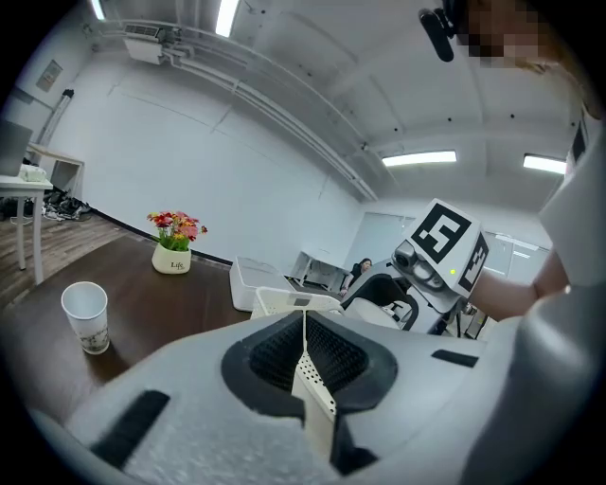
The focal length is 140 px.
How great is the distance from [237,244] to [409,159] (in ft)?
10.857

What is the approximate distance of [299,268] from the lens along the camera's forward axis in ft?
10.707

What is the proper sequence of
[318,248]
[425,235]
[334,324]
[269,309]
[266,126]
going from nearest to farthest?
[334,324] < [425,235] < [269,309] < [266,126] < [318,248]

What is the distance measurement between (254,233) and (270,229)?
322 mm

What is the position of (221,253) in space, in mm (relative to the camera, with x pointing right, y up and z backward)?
(-1472, -221, -2378)

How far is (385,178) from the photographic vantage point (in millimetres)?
3428

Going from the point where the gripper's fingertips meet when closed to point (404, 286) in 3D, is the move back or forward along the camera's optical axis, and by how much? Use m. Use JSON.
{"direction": "forward", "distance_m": 0.056}

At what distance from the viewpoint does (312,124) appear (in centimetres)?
245.2

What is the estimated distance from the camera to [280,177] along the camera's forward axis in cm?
262.8

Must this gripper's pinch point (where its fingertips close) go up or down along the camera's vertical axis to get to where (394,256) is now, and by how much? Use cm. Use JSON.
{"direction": "up", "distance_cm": 3.4}

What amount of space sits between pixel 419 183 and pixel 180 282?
4100mm

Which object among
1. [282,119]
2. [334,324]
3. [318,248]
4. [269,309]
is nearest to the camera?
[334,324]

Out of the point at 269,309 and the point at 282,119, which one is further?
the point at 282,119

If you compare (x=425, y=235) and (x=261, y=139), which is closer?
(x=425, y=235)

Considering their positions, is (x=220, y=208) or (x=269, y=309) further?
(x=220, y=208)

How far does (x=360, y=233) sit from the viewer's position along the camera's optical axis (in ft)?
11.717

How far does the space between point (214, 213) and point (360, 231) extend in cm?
333.5

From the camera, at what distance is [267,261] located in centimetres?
286.0

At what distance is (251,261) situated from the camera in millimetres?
580

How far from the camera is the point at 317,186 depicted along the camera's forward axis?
3074mm

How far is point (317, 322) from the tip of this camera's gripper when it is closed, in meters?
0.020

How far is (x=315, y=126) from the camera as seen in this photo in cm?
249.1

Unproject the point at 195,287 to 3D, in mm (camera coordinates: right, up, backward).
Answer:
(-326, -141, -365)

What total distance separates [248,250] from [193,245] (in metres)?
0.992

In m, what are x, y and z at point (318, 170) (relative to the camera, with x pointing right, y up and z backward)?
(0.365, 1.585, -3.012)

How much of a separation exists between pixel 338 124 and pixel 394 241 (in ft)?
8.824

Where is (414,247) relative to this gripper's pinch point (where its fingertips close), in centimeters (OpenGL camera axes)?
(12.0, 4.6, -2.9)
